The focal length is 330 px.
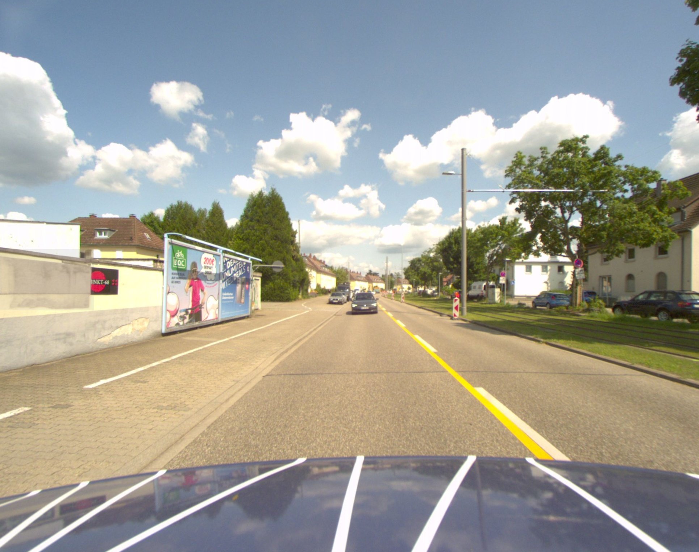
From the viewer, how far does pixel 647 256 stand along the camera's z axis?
2987 cm

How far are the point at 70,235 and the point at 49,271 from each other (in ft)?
49.8

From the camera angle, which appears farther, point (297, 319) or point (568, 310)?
point (568, 310)

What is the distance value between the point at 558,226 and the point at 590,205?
3.90 meters

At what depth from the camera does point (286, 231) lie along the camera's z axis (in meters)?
39.7

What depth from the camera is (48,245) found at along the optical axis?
56.0ft

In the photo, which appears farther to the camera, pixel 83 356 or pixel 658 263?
pixel 658 263

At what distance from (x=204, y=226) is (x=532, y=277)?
56.3 meters

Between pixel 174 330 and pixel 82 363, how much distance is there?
11.1 ft

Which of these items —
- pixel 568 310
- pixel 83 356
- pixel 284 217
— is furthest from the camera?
pixel 284 217

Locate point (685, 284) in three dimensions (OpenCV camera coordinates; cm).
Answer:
(2770, 73, 2607)

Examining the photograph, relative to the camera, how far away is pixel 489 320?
17.6 meters

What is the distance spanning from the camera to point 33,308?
617 cm

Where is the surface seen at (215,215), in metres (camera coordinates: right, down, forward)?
(-20.85, -9.33, 53.13)

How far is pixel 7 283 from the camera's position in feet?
18.8

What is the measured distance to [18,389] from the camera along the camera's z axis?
17.4 ft

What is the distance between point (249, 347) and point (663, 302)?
2003 cm

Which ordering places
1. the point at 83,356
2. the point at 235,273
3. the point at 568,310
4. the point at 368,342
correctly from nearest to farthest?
the point at 83,356, the point at 368,342, the point at 235,273, the point at 568,310

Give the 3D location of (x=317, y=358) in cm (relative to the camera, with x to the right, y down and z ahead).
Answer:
(-77, 204, 807)

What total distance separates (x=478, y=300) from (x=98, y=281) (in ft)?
133

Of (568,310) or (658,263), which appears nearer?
(568,310)

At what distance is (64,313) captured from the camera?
22.3 feet

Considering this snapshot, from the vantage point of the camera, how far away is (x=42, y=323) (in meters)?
6.34
